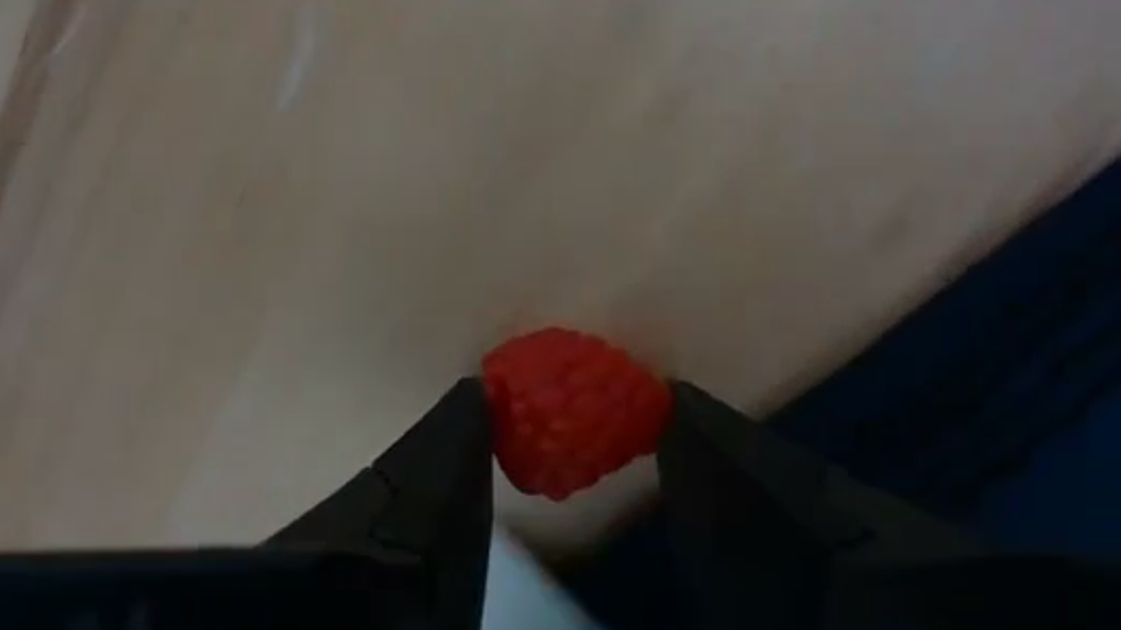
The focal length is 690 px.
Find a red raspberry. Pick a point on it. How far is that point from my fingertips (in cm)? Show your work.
Where the fingertips would meet: pixel (575, 418), depth ≈ 11.0 cm
Red raspberry: pixel (579, 400), depth ≈ 9.7 cm
Forward = object depth − fingertip depth = 9.7 − 11.0 = -1.3 cm
Right of the fingertips ≈ -0.1 cm
Down from the fingertips ≈ -0.5 cm
Straight-line distance = √(forward² + right² + down²) = √((-1.3)² + (-0.1)² + (-0.5)²) = 1.4 cm
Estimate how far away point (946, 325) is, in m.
0.105
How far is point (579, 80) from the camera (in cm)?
10.0
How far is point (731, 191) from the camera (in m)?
0.105
